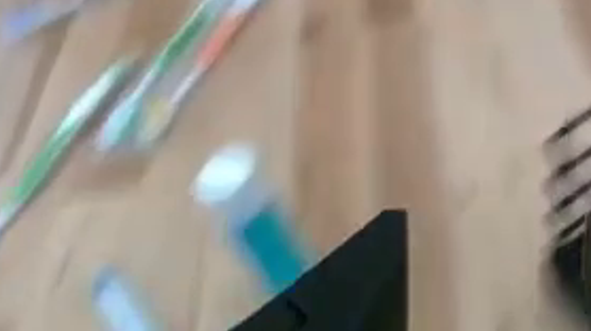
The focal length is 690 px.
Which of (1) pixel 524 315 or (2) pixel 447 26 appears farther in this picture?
(2) pixel 447 26

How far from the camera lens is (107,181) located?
0.430 metres

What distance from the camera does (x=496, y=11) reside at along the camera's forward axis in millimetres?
435

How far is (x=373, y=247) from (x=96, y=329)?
11.89 inches

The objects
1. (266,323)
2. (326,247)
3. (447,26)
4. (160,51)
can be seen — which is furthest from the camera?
(160,51)

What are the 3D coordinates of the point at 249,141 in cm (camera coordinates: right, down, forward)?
(-2.5, -1.5, 42.1)

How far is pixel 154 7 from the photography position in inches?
21.15

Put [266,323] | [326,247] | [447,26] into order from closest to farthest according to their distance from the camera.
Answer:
[266,323] → [326,247] → [447,26]

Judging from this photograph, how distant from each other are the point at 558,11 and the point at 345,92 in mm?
148

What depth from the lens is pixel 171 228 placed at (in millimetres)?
394

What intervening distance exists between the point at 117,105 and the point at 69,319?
0.497 feet

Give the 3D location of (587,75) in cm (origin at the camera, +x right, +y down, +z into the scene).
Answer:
(17.0, -5.2, 37.9)

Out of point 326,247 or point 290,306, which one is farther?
point 326,247

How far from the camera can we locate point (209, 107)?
450 mm

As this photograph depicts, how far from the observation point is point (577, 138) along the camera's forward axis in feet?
1.155

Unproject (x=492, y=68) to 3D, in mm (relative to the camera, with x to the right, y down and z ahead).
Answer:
(119, -58, 403)

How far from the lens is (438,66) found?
417mm

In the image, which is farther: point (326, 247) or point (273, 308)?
point (326, 247)

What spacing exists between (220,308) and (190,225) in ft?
0.188

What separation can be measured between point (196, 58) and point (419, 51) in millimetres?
154

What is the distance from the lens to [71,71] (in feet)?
1.677

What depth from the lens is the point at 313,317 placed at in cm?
7.2

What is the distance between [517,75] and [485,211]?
0.327 ft
